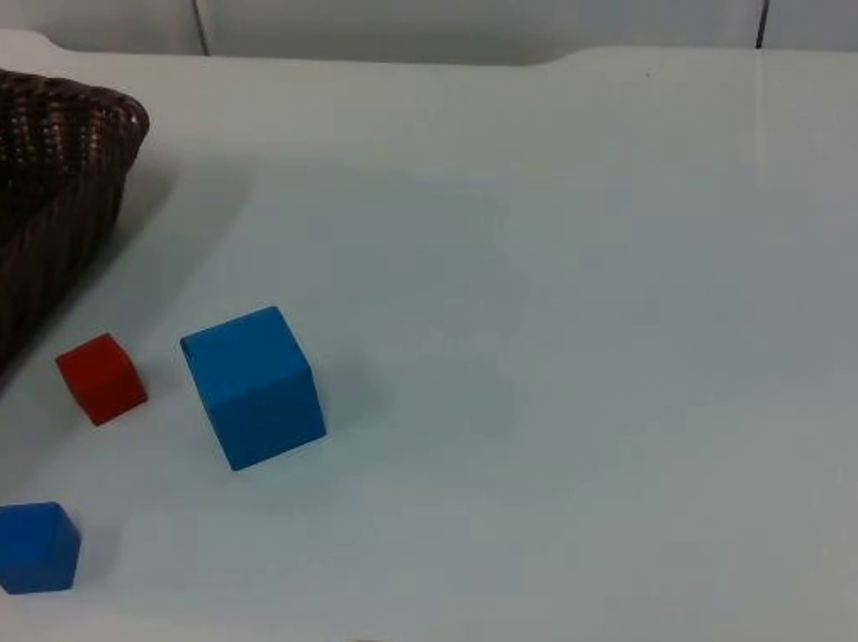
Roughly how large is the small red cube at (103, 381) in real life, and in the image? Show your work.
True size ≈ 3.9 cm
Endpoints: (84, 344), (120, 415)
Size in the image = √((120 - 84)² + (415 - 344)²) = 80 px
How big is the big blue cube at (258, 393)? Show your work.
True size ≈ 6.8 cm
Endpoints: (230, 320), (282, 453)
Size in the image = √((282 - 230)² + (453 - 320)²) = 143 px
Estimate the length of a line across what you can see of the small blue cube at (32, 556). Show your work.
True size ≈ 3.8 cm
Endpoints: (32, 503), (32, 592)
Size in the image = 592 - 503 = 89 px
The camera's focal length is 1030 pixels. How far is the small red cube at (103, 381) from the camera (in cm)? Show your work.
Depth = focal length · true size / size in the image = 1030 · 3.9 / 80 = 50.2 cm
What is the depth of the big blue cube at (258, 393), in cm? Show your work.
Depth = focal length · true size / size in the image = 1030 · 6.8 / 143 = 49.0 cm
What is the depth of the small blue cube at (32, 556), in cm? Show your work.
Depth = focal length · true size / size in the image = 1030 · 3.8 / 89 = 44.0 cm
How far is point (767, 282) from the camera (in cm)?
56.1
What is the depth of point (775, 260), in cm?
57.3
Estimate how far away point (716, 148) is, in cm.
64.2
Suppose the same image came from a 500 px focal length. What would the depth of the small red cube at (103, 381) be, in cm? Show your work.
Depth = focal length · true size / size in the image = 500 · 3.9 / 80 = 24.4 cm
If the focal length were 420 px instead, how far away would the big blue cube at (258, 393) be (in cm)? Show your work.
Depth = focal length · true size / size in the image = 420 · 6.8 / 143 = 20.0 cm
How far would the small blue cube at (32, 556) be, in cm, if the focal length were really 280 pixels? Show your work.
Depth = focal length · true size / size in the image = 280 · 3.8 / 89 = 12.0 cm
